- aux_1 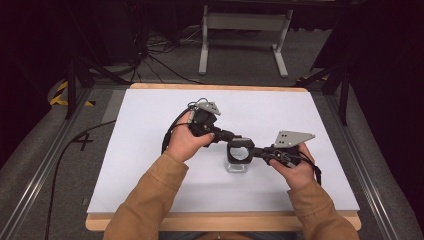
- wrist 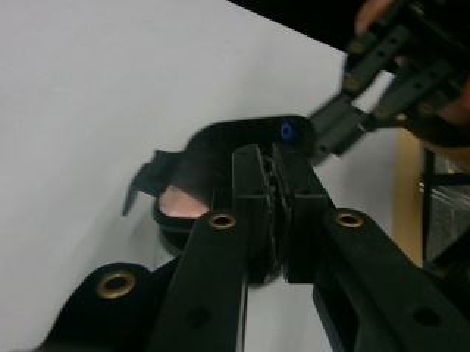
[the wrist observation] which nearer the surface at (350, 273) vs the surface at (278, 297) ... The surface at (350, 273).
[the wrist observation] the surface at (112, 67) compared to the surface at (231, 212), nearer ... The surface at (231, 212).
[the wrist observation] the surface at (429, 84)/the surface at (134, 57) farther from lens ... The surface at (134, 57).
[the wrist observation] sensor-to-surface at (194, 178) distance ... 17.9 cm.
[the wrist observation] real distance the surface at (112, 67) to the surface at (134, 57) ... 3.0 cm.
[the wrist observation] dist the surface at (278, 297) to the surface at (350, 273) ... 19.9 cm.
